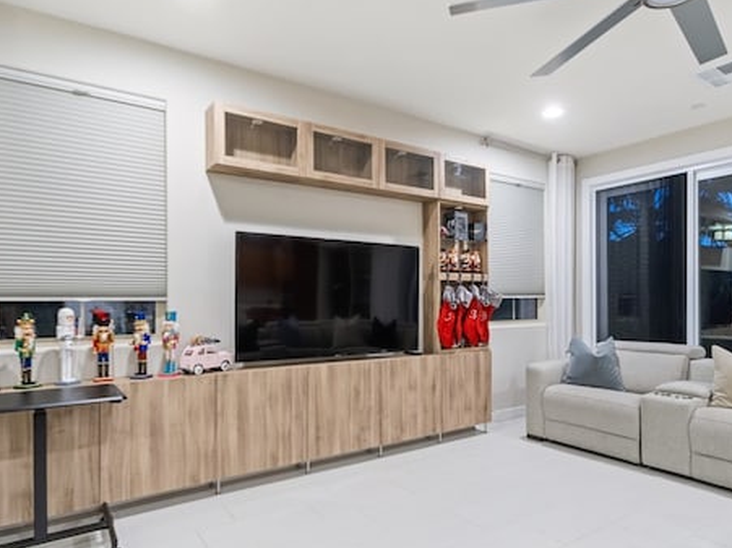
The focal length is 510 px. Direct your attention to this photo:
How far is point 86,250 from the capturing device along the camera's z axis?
10.4ft

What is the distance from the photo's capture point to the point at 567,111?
4393 mm

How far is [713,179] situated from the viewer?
472cm

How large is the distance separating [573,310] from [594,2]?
143 inches

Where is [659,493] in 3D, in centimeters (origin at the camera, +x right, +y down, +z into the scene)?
(187, 140, 306)

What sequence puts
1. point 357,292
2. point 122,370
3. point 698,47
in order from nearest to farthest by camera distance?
1. point 698,47
2. point 122,370
3. point 357,292

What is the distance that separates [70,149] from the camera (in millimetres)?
3170

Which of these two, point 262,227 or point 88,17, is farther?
point 262,227

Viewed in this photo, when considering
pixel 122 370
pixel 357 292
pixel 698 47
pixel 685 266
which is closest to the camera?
pixel 698 47

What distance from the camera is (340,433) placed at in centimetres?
370

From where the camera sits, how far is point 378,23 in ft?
10.1

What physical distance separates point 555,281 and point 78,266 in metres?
4.41

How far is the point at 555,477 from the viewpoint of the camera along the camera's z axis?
3.38 meters

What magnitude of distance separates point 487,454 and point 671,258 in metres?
2.88

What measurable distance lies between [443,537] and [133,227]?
258 centimetres

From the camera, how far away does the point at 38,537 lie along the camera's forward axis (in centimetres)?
245

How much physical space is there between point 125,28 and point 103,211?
3.65ft

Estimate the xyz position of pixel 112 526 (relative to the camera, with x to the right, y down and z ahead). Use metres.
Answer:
(-1.26, 1.26, 2.59)

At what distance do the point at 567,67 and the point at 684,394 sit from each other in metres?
2.52

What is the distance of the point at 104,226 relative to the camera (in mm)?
3228

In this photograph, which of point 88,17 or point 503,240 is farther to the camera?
point 503,240

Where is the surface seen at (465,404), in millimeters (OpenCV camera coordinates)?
(874, 1151, 4381)

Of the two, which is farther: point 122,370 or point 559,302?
point 559,302
